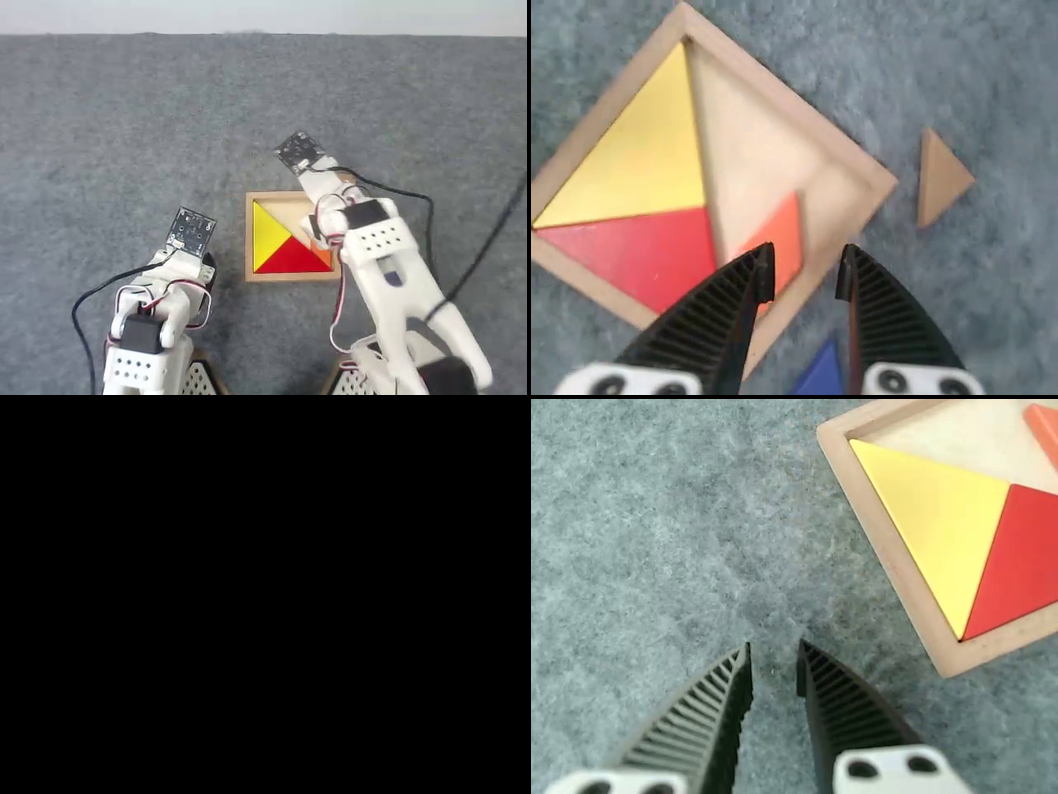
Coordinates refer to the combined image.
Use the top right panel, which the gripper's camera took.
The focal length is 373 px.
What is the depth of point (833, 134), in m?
0.17
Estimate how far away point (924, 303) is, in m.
0.19
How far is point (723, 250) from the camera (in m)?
0.17
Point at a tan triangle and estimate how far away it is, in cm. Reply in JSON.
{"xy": [940, 176], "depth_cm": 17.7}
